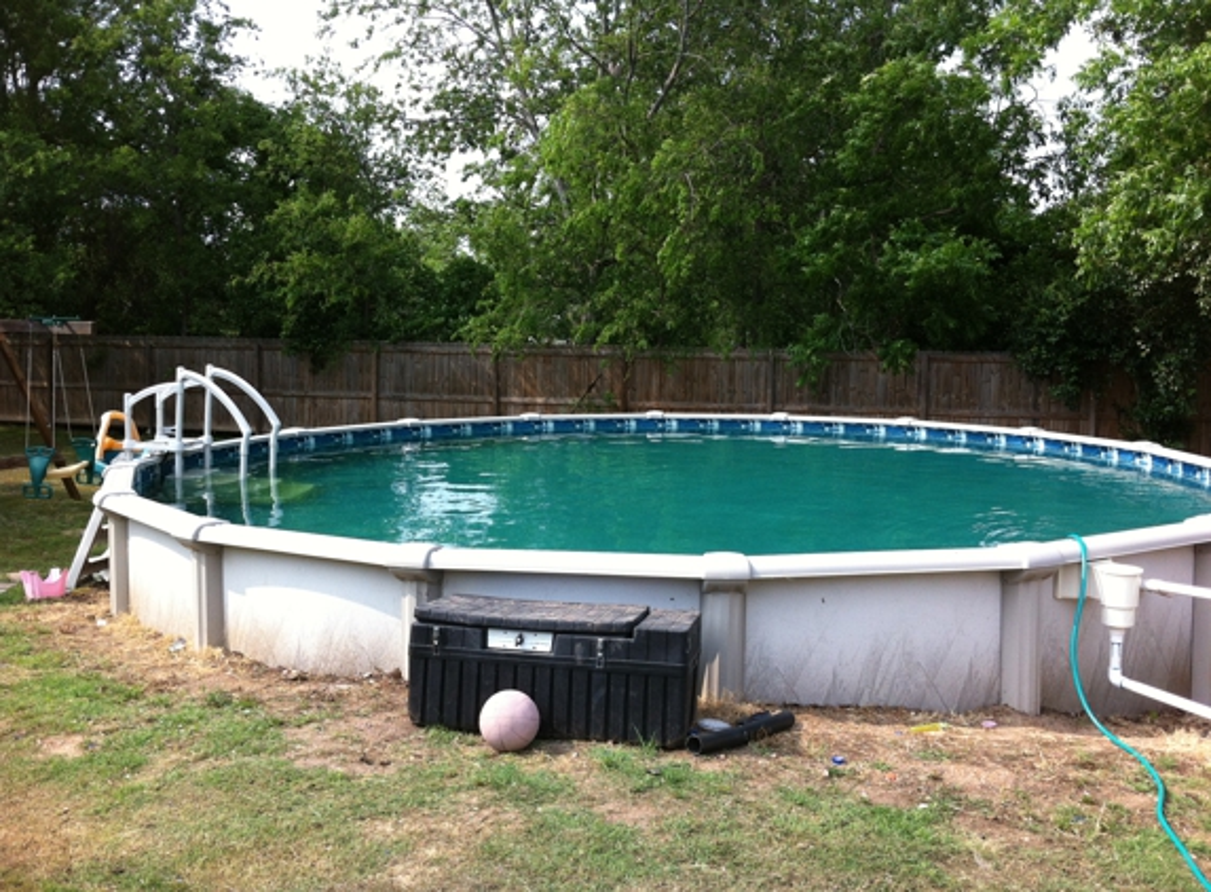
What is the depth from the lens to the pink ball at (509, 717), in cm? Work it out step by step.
Edge pixels: (509, 689), (509, 753)
Real size parallel to the image plane ~ 22.6 cm
Apparent size = 753 - 689 = 64 px
Focal length ~ 1180 px
Distance = focal length * real size / apparent size = 1180 * 22.6 / 64 = 416.7 cm
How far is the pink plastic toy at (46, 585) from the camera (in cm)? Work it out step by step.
Edge pixels: (20, 579), (66, 579)
Real size parallel to the image plane ~ 27.4 cm
Apparent size = 66 - 20 = 46 px
Distance = focal length * real size / apparent size = 1180 * 27.4 / 46 = 702.9 cm
